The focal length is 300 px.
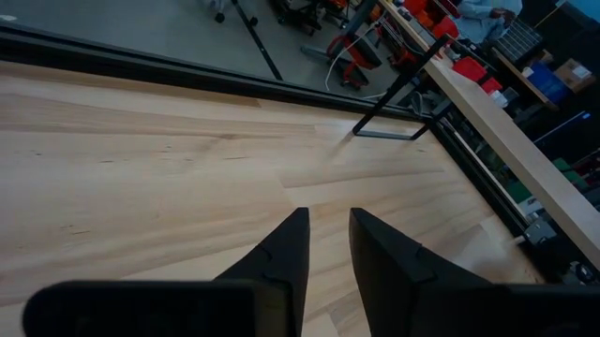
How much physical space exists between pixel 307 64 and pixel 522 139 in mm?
2381

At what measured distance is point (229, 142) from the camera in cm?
30.4

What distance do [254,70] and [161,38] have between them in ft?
1.945

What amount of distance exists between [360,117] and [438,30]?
2238 mm

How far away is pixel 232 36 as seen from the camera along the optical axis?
2.179 metres

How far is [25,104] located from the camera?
0.694ft

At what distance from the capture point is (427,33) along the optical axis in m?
2.084

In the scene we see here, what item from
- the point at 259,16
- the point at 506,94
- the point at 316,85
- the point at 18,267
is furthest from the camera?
the point at 259,16

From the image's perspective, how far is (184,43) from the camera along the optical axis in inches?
70.52

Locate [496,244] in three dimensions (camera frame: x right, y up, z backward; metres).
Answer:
(0.344, -0.130, -0.532)

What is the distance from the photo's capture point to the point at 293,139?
371mm

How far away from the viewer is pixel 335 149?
0.412m

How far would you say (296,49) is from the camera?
269.7 cm

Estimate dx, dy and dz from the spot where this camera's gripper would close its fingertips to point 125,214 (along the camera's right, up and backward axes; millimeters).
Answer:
(-130, -10, -95)

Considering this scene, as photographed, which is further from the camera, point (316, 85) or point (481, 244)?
point (316, 85)

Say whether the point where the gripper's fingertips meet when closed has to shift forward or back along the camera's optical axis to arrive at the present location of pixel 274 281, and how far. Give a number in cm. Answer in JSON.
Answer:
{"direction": "back", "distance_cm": 5.1}

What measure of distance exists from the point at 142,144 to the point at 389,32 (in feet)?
12.457

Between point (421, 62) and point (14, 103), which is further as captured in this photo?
point (421, 62)

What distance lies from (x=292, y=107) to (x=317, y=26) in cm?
309.2

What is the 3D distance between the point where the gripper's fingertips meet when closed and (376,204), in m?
0.292

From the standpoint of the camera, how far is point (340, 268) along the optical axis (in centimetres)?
28.8

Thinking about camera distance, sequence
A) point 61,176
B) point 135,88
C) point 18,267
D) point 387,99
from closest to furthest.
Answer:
point 18,267 < point 61,176 < point 135,88 < point 387,99

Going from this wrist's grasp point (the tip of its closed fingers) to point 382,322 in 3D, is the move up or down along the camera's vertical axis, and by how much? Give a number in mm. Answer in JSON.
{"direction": "down", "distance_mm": 18}

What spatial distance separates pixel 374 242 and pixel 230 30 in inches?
96.03

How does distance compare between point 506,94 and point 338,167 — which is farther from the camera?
point 506,94

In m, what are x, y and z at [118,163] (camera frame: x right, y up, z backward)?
(-0.137, 0.006, -0.224)

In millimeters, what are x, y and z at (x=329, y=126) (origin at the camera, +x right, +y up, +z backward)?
(40, 65, -442)
